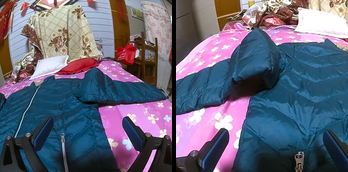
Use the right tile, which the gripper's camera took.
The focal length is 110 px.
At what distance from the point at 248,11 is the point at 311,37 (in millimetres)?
627

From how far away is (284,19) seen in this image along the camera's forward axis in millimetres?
765

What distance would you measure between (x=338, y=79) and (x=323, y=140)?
0.184 m

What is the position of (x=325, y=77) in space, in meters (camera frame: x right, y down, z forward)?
(0.144, -0.023, 0.232)

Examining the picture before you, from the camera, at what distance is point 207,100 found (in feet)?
0.729

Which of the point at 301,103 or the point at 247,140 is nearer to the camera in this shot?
the point at 247,140

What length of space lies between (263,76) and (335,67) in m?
0.214

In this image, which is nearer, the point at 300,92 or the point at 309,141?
the point at 309,141

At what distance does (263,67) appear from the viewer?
0.173m

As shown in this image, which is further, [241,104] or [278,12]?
[278,12]

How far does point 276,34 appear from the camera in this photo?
22.74 inches

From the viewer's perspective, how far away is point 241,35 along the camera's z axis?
0.635 m

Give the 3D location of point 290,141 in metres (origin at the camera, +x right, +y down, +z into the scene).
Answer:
(0.038, 0.075, 0.137)

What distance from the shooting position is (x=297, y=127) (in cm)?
15.1

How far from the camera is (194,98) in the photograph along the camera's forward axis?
230mm

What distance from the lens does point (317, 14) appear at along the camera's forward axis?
0.647m

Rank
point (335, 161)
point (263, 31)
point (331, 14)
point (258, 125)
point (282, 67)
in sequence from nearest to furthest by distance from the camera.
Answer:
point (335, 161) < point (258, 125) < point (282, 67) < point (263, 31) < point (331, 14)

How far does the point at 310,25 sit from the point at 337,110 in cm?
64.2

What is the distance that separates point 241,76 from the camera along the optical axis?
0.180m

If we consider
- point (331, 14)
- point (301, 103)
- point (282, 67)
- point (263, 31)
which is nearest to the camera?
point (301, 103)

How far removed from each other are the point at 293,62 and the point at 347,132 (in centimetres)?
21.3

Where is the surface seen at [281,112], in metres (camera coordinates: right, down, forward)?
(0.030, 0.041, 0.173)

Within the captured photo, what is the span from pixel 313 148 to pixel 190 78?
35.2 cm
